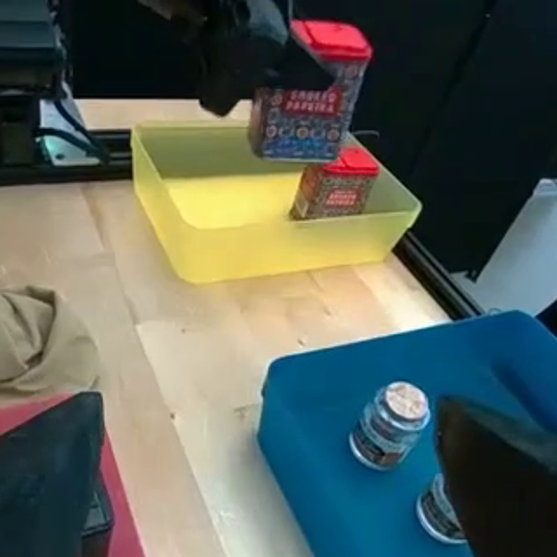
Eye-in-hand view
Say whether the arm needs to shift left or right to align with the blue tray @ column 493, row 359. Right
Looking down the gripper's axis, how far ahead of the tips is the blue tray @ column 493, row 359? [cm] Roughly 34.5 cm
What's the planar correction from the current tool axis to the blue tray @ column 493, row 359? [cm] 23.1 cm right / 14.9 cm down
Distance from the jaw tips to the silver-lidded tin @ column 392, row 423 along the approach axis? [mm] Roughly 228 mm
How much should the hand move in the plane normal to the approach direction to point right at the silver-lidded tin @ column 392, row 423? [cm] 10.8 cm right / 14.2 cm down
